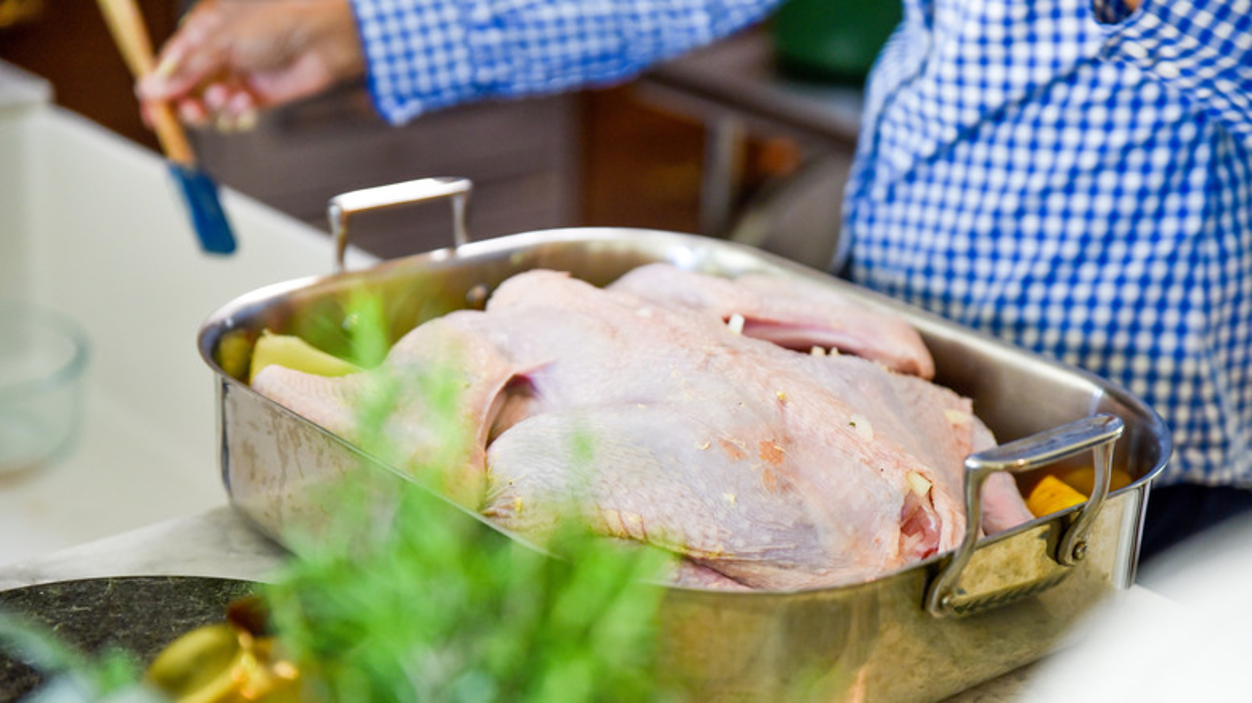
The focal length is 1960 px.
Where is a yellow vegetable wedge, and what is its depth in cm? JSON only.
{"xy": [296, 357], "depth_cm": 101.0}
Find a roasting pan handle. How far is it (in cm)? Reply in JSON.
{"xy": [1023, 463], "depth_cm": 82.4}
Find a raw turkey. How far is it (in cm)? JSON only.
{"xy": [684, 426], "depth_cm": 90.0}
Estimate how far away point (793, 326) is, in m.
1.078
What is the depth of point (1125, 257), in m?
1.217
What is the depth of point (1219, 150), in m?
1.189
